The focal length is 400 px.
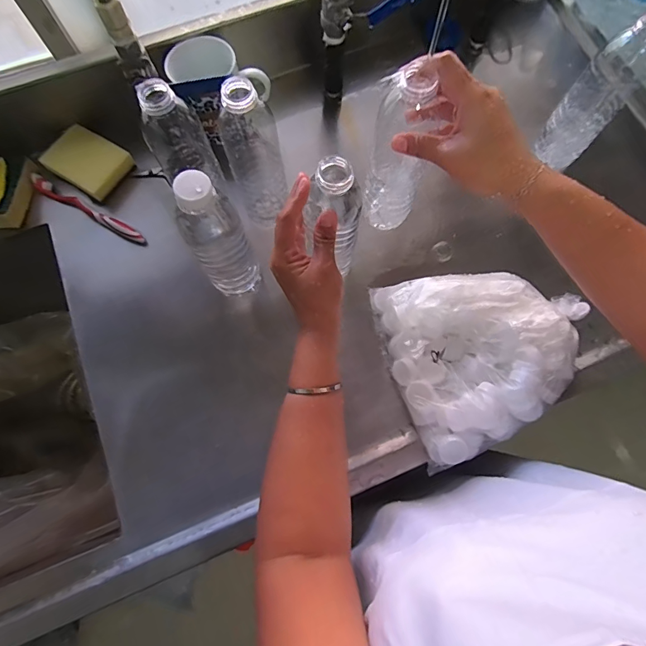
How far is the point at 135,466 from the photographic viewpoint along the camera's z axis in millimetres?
468

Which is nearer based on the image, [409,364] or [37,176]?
[409,364]

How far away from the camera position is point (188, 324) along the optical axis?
52.4 centimetres

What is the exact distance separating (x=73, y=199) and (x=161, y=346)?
0.820ft

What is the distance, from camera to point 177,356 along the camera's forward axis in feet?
1.671

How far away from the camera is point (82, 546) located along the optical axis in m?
0.620

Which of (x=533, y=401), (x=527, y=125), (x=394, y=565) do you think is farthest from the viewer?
(x=527, y=125)

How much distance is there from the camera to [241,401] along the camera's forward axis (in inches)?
19.93

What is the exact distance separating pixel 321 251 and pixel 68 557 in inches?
24.19

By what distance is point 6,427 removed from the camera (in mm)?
794

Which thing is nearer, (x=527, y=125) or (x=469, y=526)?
(x=469, y=526)

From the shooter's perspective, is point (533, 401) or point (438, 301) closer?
point (533, 401)

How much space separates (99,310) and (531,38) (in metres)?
0.933

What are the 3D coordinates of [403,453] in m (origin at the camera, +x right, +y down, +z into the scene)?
(0.094, 0.154, 0.475)

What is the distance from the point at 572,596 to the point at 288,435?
22.7 centimetres

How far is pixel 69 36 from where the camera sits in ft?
1.855

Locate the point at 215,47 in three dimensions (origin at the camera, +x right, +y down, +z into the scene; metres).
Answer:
(-0.140, -0.357, 0.524)

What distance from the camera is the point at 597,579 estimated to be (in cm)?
21.7

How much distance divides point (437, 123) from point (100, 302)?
0.456 meters

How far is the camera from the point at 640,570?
8.53 inches

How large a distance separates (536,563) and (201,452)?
0.373m

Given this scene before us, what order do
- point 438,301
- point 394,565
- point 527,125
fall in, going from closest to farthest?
point 394,565
point 438,301
point 527,125

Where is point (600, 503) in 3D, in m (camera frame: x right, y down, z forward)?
(0.192, 0.125, 0.279)
